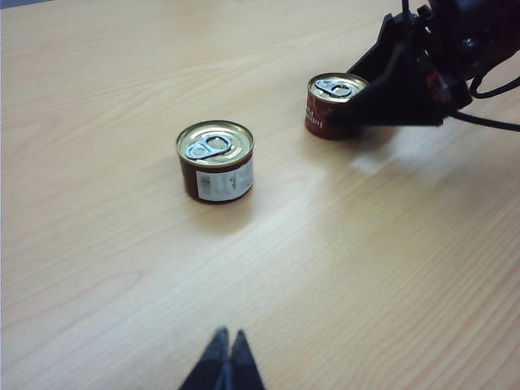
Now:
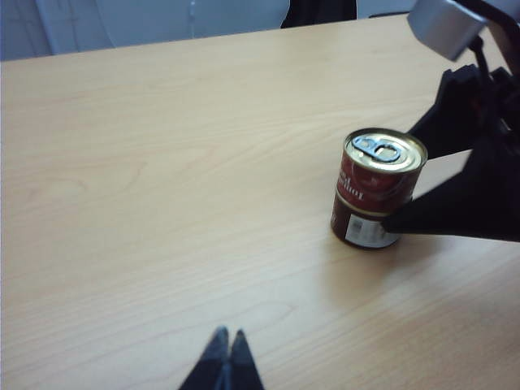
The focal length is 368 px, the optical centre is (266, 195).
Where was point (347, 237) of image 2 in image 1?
[200, 193]
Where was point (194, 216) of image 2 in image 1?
[32, 200]
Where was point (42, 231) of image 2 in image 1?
out of view
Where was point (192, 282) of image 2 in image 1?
[29, 272]
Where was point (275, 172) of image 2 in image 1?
[129, 138]
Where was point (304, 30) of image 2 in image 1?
out of view
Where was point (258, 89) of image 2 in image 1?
[113, 51]
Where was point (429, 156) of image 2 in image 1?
moved
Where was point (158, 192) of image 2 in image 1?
out of view
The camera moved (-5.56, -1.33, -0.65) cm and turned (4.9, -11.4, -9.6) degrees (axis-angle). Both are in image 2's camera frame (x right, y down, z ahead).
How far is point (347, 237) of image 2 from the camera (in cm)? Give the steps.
Same point in image 1: (200, 193)
Lens distortion: small
With the camera's turn undone = (200, 193) rotated by (-4.9, 11.4, 9.6) degrees = (272, 220)
Disparity in x = 272 − 347 = -75 px
Pixels from centre = 272 − 266 = 6 px
Depth = (focal length × move right − pixels from centre × move ahead) ÷ disparity = (368 × (-5.56) − 6 × (-0.65)) ÷ (-75) = (-2046.08 − (-3.9)) ÷ (-75) = -2042.18 ÷ (-75) = 27.2 cm
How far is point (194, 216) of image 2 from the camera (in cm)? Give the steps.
Same point in image 1: (32, 200)
Lens distortion: small
With the camera's turn undone = (32, 200) rotated by (-4.9, 11.4, 9.6) degrees = (124, 200)
Disparity in x = 124 − 194 = -70 px
Pixels from centre = 124 − 266 = -142 px
Depth = (focal length × move right − pixels from centre × move ahead) ÷ disparity = (368 × (-5.56) − (-142) × (-0.65)) ÷ (-70) = (-2046.08 − 92.3) ÷ (-70) = -2138.38 ÷ (-70) = 30.5 cm
